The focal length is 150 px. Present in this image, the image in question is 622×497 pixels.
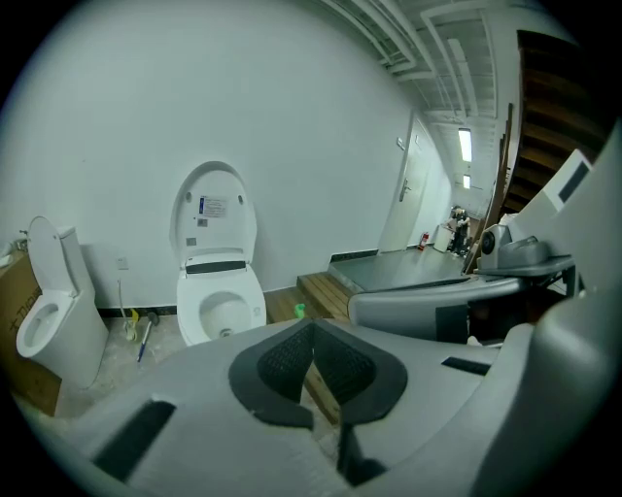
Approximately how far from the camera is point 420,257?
7.471 feet

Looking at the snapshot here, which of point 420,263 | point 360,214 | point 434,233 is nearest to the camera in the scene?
point 360,214

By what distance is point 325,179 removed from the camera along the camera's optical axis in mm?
1046

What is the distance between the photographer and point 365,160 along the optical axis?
1.192 metres

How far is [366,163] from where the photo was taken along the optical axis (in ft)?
3.984

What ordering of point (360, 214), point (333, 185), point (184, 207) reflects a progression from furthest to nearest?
point (360, 214) → point (333, 185) → point (184, 207)

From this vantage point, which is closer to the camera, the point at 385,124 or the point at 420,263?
the point at 385,124

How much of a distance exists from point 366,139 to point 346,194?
1.855 ft

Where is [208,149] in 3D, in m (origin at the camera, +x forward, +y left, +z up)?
(0.573, 0.521, 0.497)

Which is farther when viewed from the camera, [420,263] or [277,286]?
[420,263]

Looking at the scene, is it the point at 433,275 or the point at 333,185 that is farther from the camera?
the point at 433,275

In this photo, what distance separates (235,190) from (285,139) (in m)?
0.443

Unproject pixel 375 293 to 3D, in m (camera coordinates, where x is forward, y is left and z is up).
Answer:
(0.089, -0.042, -0.031)

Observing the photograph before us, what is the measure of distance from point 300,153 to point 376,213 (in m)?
1.088

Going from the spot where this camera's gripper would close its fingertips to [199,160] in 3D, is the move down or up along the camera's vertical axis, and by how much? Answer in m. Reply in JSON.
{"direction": "up", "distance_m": 0.488}

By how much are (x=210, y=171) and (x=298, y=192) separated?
56.2 centimetres

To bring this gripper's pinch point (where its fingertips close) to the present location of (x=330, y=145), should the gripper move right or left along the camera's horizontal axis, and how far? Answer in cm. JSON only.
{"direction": "right", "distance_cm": 13.7}

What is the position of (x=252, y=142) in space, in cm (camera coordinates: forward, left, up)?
(68.3, 32.8, 58.1)

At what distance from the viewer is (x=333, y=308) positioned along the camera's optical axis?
3.303 feet

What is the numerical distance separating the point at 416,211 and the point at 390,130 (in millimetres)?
1521

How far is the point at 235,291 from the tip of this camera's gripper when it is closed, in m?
0.664

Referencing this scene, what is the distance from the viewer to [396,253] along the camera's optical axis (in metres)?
2.161

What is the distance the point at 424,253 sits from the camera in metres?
2.550

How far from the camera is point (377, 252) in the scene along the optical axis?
190.1 cm

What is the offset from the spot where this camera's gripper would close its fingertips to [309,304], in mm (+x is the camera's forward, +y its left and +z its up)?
(1019, 22, -411)

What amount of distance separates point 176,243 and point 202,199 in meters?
0.247

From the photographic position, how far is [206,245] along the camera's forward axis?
2.152ft
